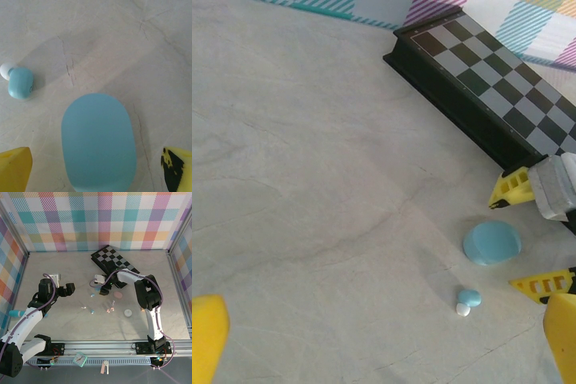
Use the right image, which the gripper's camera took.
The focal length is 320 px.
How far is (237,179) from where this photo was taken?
0.28 meters

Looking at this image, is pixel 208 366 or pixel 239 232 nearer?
pixel 208 366

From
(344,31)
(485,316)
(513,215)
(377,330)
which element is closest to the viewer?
(377,330)

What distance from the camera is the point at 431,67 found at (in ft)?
1.33

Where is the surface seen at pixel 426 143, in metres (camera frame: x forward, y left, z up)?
(0.384, -0.052, 0.059)

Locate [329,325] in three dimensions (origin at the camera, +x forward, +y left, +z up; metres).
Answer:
(0.244, 0.043, -0.104)

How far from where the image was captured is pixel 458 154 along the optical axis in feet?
1.29

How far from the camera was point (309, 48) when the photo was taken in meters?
0.40

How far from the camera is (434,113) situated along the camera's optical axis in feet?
1.37

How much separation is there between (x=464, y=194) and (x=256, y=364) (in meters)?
0.26

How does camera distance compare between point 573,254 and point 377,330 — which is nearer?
point 377,330

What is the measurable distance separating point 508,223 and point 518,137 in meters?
0.11

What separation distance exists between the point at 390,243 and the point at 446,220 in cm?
7.3

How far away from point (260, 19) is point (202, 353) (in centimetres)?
42.3

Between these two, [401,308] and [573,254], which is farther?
[573,254]

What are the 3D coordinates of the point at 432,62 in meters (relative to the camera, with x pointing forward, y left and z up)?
(0.404, -0.063, 0.167)

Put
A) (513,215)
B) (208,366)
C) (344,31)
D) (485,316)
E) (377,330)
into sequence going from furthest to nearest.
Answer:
1. (344,31)
2. (513,215)
3. (485,316)
4. (377,330)
5. (208,366)

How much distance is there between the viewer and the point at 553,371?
290 mm

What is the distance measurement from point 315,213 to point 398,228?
81 mm

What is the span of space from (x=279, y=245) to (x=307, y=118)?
14.7 centimetres

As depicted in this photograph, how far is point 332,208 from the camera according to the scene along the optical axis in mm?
296

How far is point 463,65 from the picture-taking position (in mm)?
425

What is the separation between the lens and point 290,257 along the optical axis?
26.0 centimetres
